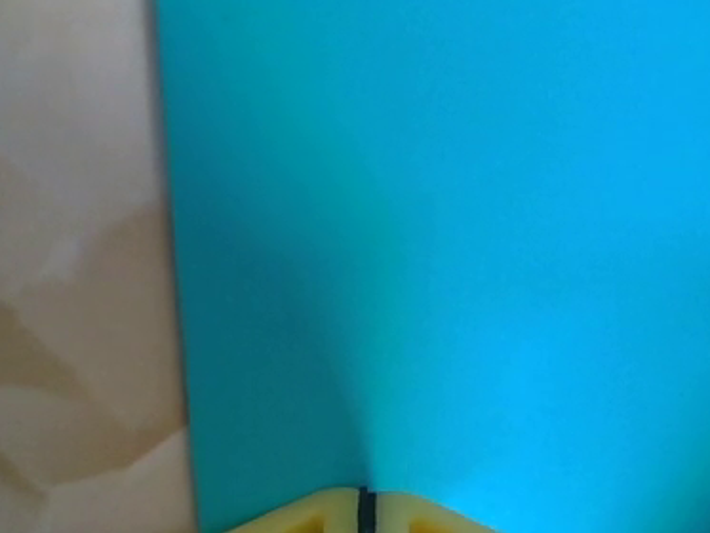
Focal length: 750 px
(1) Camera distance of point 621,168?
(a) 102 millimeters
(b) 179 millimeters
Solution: a
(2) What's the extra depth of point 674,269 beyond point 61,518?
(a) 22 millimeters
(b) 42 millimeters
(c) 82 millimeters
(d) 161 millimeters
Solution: b
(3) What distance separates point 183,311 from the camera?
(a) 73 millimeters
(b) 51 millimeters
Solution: a
